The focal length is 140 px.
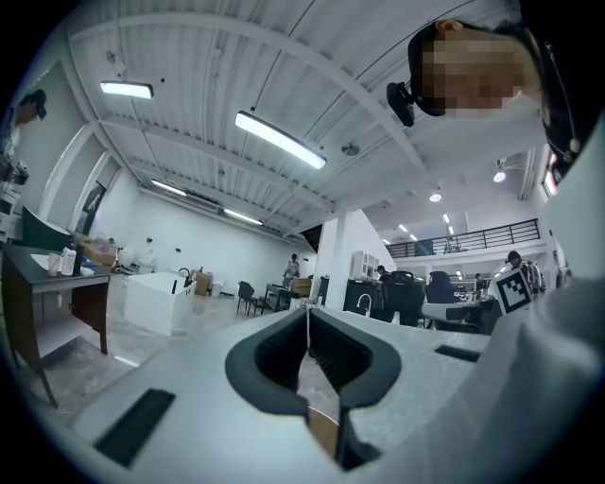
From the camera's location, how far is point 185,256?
11.722ft

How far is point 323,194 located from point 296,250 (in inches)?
114.51

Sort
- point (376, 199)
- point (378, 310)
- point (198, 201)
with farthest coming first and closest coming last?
point (198, 201) → point (376, 199) → point (378, 310)

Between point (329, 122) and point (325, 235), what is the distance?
2.401 meters

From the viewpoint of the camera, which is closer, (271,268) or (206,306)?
(206,306)

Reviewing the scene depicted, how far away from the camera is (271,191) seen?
3.090 metres

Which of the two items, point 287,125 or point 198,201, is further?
point 198,201

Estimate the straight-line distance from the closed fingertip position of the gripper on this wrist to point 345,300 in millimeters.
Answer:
2361

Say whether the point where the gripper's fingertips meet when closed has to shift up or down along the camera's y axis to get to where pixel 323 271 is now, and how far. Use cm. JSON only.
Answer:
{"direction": "down", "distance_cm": 68.0}

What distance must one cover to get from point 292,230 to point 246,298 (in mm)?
2368

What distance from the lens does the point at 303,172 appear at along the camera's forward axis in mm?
2338

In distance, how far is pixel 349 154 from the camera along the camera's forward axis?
1354 mm

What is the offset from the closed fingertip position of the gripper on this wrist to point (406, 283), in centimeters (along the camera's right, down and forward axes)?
(119.7, 47.4, 133.0)

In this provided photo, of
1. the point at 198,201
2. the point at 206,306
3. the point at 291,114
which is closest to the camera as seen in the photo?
the point at 291,114

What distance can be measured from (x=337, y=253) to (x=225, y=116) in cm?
269.1

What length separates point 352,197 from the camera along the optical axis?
256.7cm

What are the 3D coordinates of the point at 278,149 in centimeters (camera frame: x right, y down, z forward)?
(-39.0, -134.7, 193.3)

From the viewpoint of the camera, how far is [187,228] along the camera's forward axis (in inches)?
144.52

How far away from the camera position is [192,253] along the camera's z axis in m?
3.671

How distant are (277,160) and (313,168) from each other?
0.609 metres

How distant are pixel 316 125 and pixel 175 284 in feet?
8.447

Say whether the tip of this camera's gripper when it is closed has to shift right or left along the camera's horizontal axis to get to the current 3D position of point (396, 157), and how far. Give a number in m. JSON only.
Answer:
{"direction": "right", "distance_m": 1.236}

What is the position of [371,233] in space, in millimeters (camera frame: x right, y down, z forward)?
(2160, -153, 4291)

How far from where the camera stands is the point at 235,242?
4342 millimetres

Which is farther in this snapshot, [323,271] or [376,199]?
[323,271]

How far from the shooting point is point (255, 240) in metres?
4.647

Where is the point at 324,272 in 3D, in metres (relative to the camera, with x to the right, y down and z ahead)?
(0.453, 0.753, 3.080)
